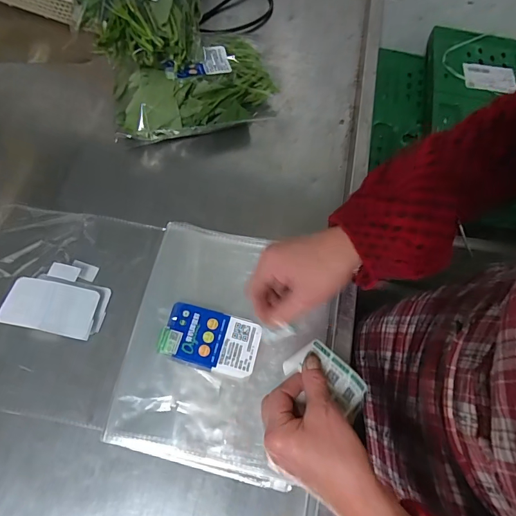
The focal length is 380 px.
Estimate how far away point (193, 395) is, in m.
0.42
